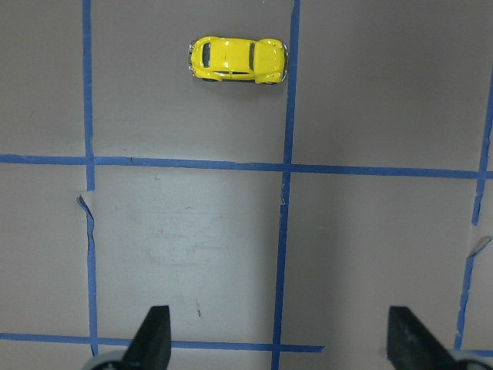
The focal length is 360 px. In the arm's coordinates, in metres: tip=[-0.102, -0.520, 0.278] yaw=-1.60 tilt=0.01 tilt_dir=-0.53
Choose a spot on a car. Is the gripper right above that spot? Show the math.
Car: pixel (216, 58)
Spot straight below the gripper: (258, 208)
Gap right in the picture ≈ -0.044 m
Gap up in the picture ≈ 0.175 m
Picture right, in the arm's axes = (cos(yaw), sin(yaw)) = (cos(-1.60), sin(-1.60)) = (-0.029, -1.000)
Picture up, in the arm's axes = (-sin(yaw), cos(yaw)) = (1.000, -0.029)
Move = gap right × picture right + gap up × picture up = -0.044 × (-0.029, -1.000) + 0.175 × (1.000, -0.029) = (0.176, 0.039) m
Goal = tip + move = (-0.102, -0.520) + (0.176, 0.039) = (0.074, -0.481) m
Distance to move = √(0.176² + 0.039²) = 0.180 m
Lined up (within 0.02 m)? 0.180 ≥ 0.02, so no
